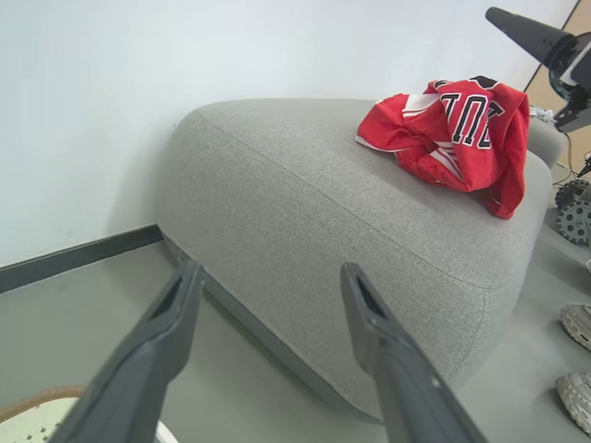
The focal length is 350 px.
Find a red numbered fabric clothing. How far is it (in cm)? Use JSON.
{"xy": [450, 132], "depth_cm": 39.7}
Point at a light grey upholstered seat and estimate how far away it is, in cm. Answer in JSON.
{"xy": [308, 203], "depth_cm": 41.9}
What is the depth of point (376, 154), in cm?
48.5
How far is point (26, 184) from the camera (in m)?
0.472
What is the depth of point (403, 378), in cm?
7.4
